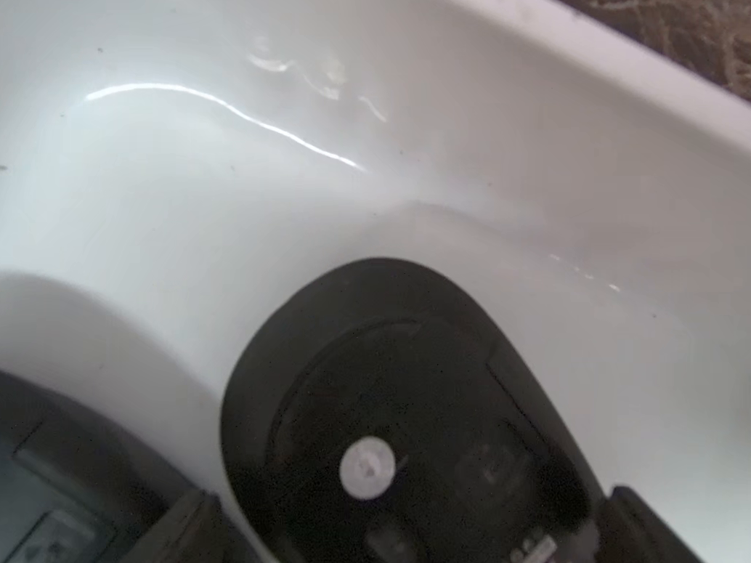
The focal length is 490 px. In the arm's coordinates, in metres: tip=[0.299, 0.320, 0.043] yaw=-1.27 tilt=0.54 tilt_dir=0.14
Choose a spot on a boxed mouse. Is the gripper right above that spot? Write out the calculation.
Boxed mouse: pixel (420, 468)
Going straight down, the gripper lands at: (405, 519)
Gap right in the image ≈ 0.002 m
Gap up in the image ≈ 0.010 m
Image right, in the arm's axes = (cos(yaw), sin(yaw)) = (cos(-1.27), sin(-1.27)) = (0.296, -0.955)
Image up, in the arm's axes = (-sin(yaw), cos(yaw)) = (0.955, 0.296)
Move = gap right × image right + gap up × image up = 0.002 × (0.296, -0.955) + 0.010 × (0.955, 0.296) = (0.010, 0.001) m
Goal = tip + move = (0.299, 0.320) + (0.010, 0.001) = (0.309, 0.321) m
Distance to move = √(0.010² + 0.001²) = 0.010 m
Lined up (within 0.02 m)? 0.010 < 0.02, so yes
